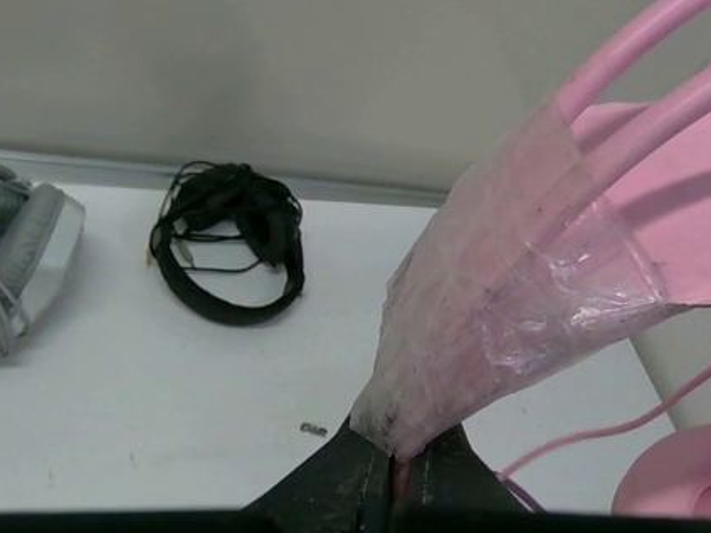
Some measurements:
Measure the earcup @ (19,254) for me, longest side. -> approximately 3.7 inches
